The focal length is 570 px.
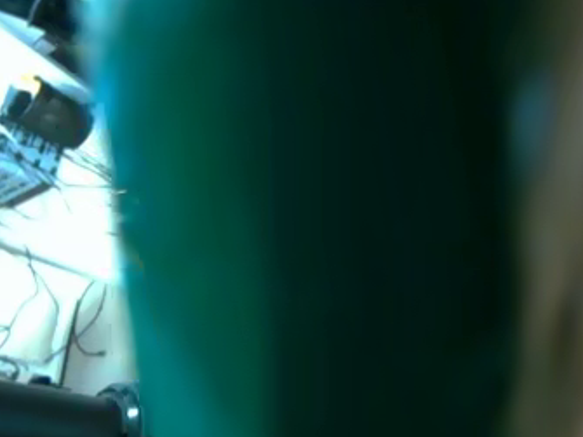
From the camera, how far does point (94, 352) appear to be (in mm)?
2466

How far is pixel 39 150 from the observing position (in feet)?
10.466

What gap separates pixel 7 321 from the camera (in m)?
2.526

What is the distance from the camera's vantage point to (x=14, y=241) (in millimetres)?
1557

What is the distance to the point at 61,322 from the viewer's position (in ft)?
8.772

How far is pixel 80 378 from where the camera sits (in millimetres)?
2463

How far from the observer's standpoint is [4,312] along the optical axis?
2.530 meters

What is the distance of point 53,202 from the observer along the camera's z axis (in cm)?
290.8

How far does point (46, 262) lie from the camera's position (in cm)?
162.3
